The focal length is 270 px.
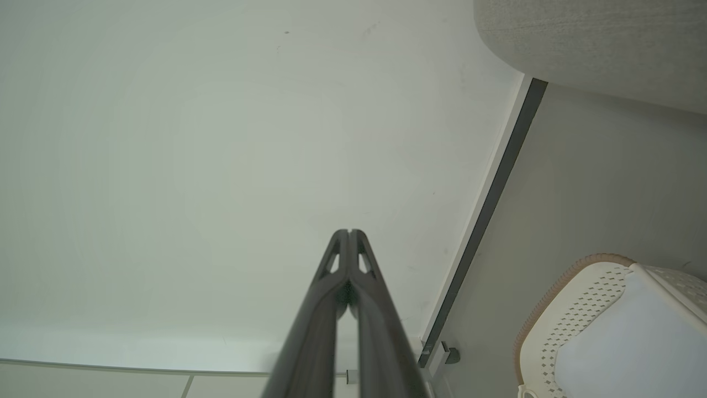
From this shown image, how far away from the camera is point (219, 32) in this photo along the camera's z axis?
51.9 centimetres

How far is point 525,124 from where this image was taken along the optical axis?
2.126ft

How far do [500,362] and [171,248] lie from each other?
3.218ft

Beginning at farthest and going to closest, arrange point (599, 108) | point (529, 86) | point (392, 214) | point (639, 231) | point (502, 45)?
point (392, 214)
point (529, 86)
point (599, 108)
point (639, 231)
point (502, 45)

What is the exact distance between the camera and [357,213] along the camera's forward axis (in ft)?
2.50

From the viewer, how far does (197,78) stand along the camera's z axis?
1.831ft

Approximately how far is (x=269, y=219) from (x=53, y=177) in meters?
0.53

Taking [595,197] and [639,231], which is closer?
[639,231]

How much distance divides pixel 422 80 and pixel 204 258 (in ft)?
2.51

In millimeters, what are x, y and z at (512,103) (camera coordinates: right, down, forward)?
(376, -275, 627)

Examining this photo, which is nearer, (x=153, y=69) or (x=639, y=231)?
(x=639, y=231)

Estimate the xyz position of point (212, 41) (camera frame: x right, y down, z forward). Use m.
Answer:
(-0.274, -0.354, 0.525)

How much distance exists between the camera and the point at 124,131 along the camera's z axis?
1.978ft

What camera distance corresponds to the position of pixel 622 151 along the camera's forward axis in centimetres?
44.3

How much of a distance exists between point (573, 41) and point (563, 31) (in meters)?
0.01

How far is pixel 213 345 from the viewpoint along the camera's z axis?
102.3 centimetres

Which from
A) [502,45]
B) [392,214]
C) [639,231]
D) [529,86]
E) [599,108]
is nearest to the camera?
[502,45]

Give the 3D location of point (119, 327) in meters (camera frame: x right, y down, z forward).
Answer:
(-0.838, 0.385, 0.950)

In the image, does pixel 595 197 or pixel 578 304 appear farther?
pixel 595 197

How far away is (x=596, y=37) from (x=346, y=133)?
0.50 m

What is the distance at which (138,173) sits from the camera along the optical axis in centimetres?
65.8

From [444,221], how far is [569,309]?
0.40 meters

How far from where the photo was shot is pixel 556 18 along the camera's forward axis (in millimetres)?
211
